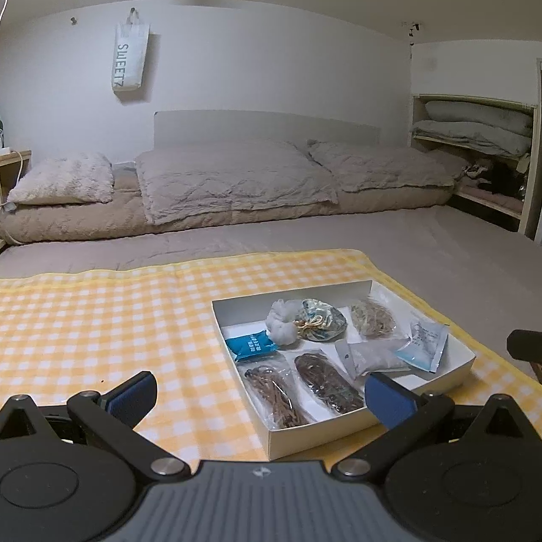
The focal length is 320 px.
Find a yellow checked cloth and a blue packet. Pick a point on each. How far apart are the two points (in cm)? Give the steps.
Yellow checked cloth: at (44, 336), depth ~ 45.1 cm
Blue packet: at (251, 346), depth ~ 44.2 cm
Difference across the image ~ 36.1 cm
Depth difference = 45.1 - 44.2 = 0.9 cm
Total distance = sqrt(difference across the image**2 + depth difference**2) = sqrt(36.1**2 + 0.9**2) = 36.1 cm
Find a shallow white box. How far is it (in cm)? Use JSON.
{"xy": [239, 315], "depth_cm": 51.6}
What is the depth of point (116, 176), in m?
1.009
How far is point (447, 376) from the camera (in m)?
0.339
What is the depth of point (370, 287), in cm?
58.9
